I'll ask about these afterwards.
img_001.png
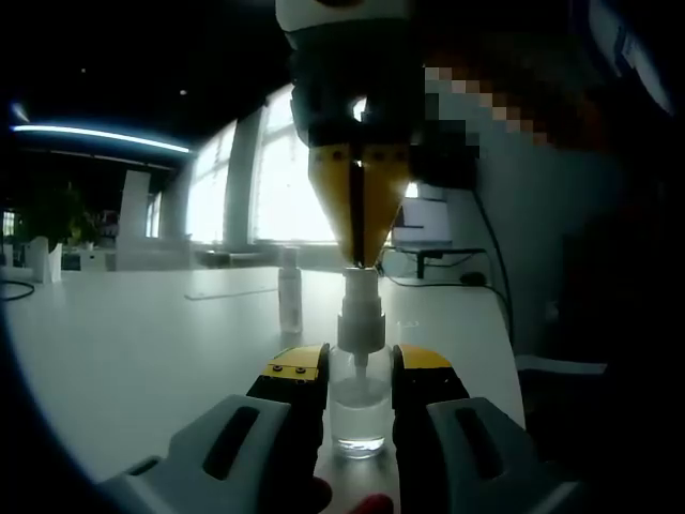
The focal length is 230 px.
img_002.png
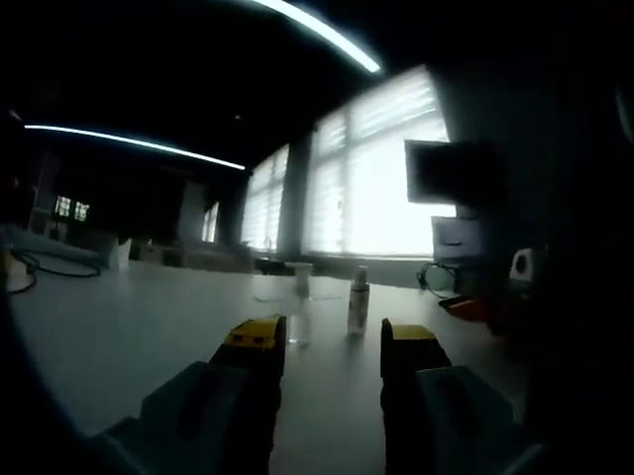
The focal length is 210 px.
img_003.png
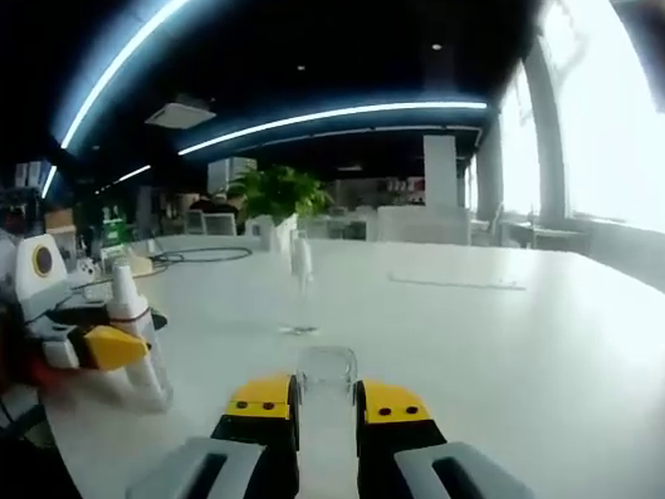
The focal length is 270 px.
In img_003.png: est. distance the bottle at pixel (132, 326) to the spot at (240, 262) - 64 cm
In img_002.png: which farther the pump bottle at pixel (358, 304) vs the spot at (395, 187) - the spot at (395, 187)
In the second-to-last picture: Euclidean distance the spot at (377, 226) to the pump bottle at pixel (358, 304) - 132 cm
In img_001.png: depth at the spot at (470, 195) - 97 cm
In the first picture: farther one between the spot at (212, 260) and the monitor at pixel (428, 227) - the spot at (212, 260)
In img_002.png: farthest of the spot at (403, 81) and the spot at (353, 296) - the spot at (403, 81)
